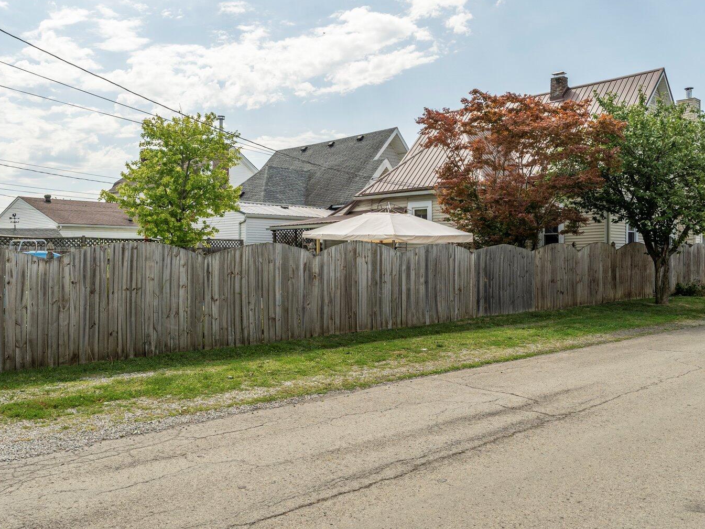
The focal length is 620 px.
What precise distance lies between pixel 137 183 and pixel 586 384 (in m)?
17.1

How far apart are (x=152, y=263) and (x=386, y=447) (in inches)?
223

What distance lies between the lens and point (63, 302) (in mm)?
8792

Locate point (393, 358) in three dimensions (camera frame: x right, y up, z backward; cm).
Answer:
(66, -152, -1024)

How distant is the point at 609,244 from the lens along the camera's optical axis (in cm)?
2010

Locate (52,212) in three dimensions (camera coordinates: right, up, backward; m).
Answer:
(-21.36, 3.69, -42.82)

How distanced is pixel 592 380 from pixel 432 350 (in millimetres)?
3072

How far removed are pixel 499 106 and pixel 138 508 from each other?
51.2 ft

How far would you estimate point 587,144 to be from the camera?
692 inches

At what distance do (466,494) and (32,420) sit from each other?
14.4 feet

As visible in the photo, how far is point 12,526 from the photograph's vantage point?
150 inches

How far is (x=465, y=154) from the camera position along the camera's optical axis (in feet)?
70.3

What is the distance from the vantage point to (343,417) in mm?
6588

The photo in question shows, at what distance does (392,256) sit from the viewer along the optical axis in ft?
44.6

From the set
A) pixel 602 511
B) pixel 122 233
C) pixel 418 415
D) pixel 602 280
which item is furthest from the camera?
pixel 122 233

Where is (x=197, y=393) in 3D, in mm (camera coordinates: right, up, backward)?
(-1864, -1548, -7400)

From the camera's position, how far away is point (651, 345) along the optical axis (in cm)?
1182

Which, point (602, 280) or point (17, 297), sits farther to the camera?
point (602, 280)

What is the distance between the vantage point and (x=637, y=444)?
5692mm

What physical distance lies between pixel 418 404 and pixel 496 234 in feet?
37.5

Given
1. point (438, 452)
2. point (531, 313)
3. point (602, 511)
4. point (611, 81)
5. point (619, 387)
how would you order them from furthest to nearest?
point (611, 81) → point (531, 313) → point (619, 387) → point (438, 452) → point (602, 511)

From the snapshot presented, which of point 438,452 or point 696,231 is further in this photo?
point 696,231

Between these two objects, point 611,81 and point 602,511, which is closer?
point 602,511
